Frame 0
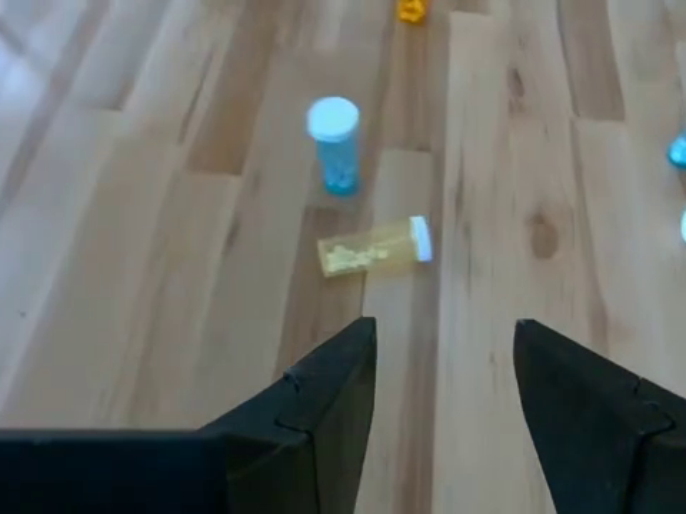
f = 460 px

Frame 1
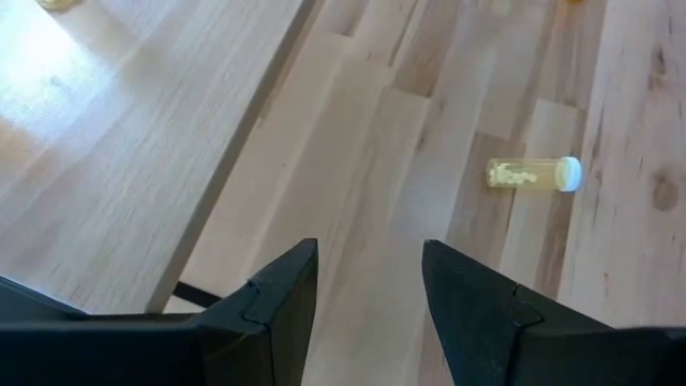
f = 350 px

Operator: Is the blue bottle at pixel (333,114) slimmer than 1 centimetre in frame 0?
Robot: no
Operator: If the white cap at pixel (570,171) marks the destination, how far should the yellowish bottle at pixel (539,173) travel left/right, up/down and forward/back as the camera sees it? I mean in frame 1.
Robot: 1.4 centimetres to the right, then 0.1 centimetres up, then 1.8 centimetres back
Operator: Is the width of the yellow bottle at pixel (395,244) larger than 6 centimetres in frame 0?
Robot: no
